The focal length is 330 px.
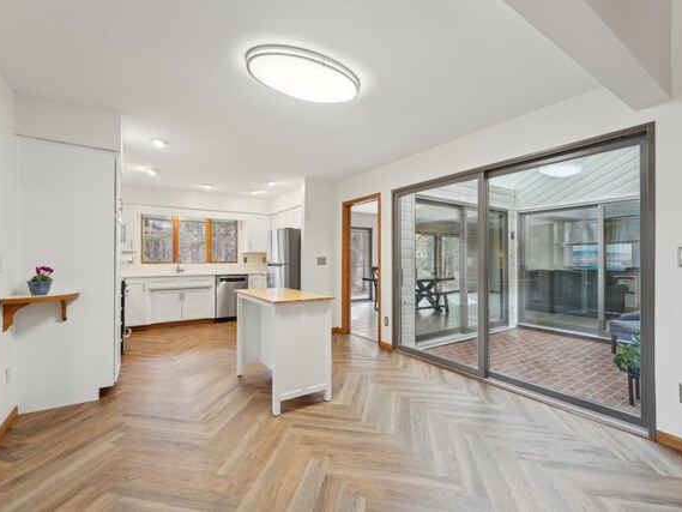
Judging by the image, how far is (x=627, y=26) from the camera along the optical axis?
157cm

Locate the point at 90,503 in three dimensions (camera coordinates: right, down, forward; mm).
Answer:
(-1228, 1208, 1578)

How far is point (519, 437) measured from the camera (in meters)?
2.25

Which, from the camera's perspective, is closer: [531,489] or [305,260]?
[531,489]

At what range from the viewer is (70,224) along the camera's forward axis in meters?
2.61

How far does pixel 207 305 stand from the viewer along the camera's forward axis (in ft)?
19.6

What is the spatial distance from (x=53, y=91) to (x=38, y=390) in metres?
2.30

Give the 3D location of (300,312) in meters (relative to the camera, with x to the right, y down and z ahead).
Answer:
(-0.34, 0.47, 2.72)

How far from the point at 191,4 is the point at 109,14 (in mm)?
465

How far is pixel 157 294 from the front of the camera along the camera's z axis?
5500 millimetres

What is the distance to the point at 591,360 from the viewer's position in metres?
3.45

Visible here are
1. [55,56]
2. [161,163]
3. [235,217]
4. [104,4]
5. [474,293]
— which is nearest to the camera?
[104,4]

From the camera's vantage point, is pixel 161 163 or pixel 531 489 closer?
pixel 531 489

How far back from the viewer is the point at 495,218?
11.4ft

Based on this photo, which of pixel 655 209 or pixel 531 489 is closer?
pixel 531 489

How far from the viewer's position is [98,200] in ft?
8.96

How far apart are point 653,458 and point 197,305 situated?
19.4ft

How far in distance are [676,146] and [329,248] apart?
4.01 m

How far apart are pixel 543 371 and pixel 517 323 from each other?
1.95 feet

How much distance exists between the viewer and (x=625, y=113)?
232 cm

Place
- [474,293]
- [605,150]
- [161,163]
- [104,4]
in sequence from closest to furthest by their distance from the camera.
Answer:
[104,4]
[605,150]
[474,293]
[161,163]

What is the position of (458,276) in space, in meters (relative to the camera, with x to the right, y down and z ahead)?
(1.37, 0.24, 3.89)

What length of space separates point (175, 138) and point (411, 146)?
8.48 feet
